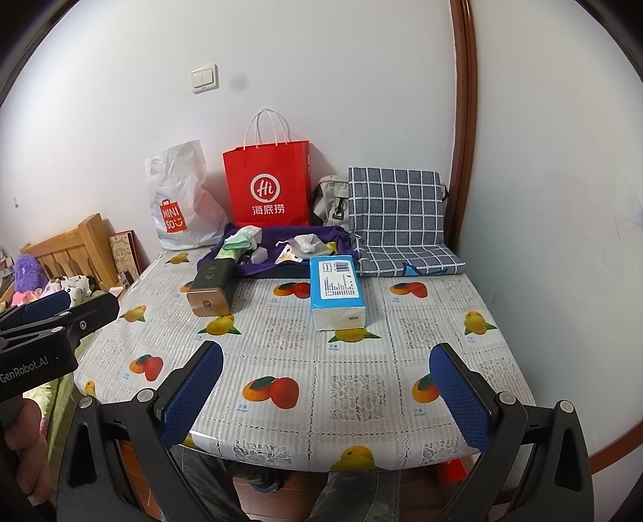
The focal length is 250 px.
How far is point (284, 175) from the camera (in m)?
0.630
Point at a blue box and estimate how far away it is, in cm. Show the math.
Location: (338, 307)
Edge pixels: (310, 293), (361, 292)
Size in the image = sqrt((361 - 310)**2 + (293 - 292)**2) = 51 px
Real size ~ 8.6 cm
Distance = focal length * real size / size in the image = 250 * 8.6 / 51 = 42.2 cm
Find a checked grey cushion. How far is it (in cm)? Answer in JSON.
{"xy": [396, 218], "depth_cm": 62.9}
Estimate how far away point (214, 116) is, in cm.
60.4
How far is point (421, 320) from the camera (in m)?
0.436
